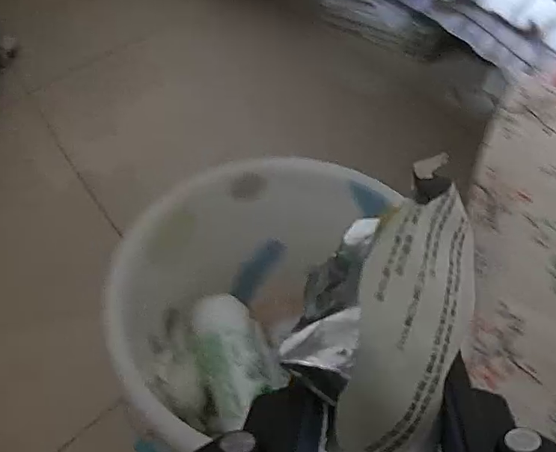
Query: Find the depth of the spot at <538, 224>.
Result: 9.7 inches
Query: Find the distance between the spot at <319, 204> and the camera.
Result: 11.5 inches
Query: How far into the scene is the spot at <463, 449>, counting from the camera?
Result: 2.8 inches
